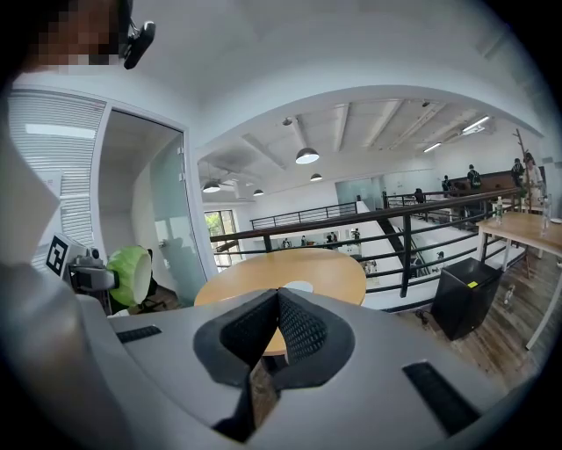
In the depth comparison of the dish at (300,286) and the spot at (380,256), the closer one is the dish at (300,286).
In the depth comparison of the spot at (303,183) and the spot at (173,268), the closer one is the spot at (173,268).
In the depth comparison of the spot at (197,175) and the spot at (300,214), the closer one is the spot at (197,175).
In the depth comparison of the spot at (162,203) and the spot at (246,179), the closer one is the spot at (162,203).
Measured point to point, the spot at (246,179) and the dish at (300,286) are 617 centimetres apart.
